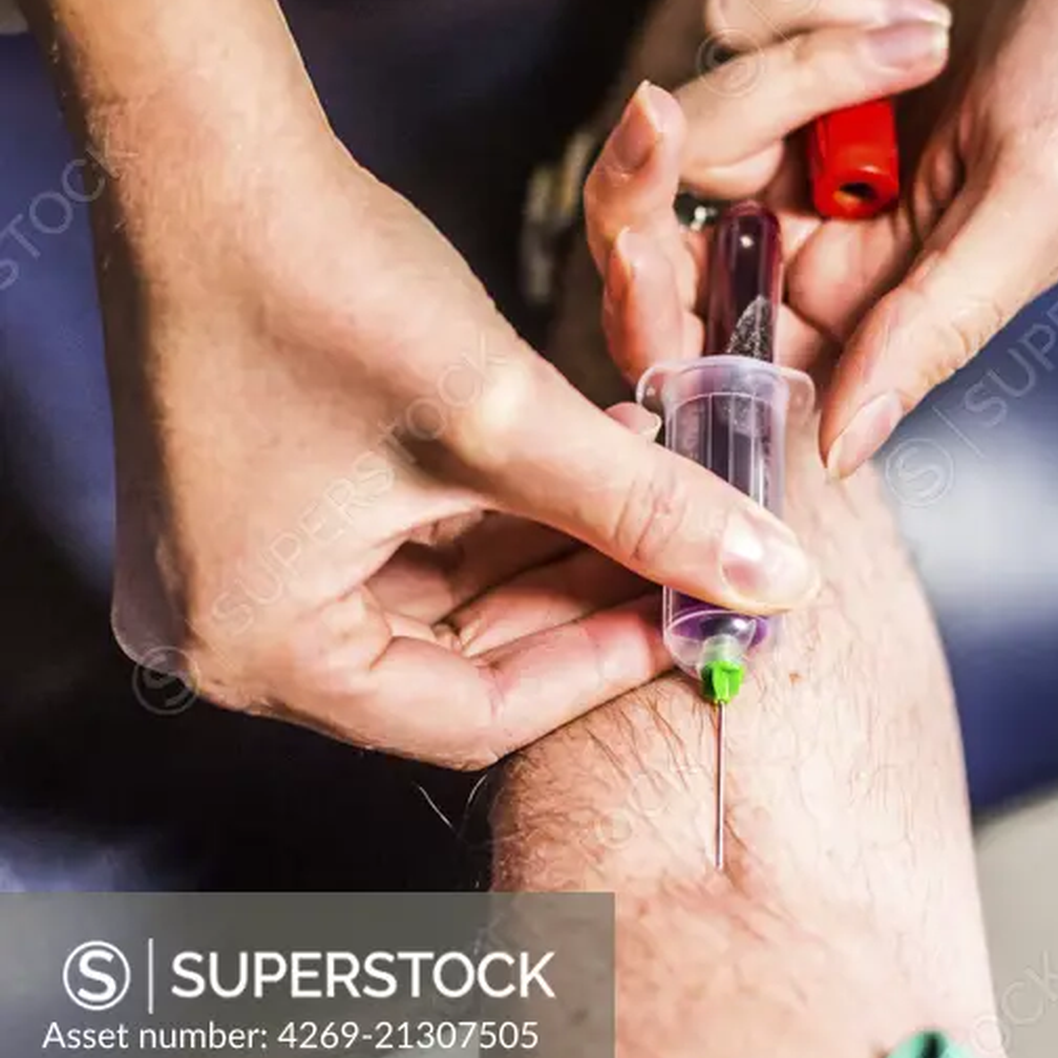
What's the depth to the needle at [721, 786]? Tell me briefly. Roughly 45.1 centimeters from the viewpoint.
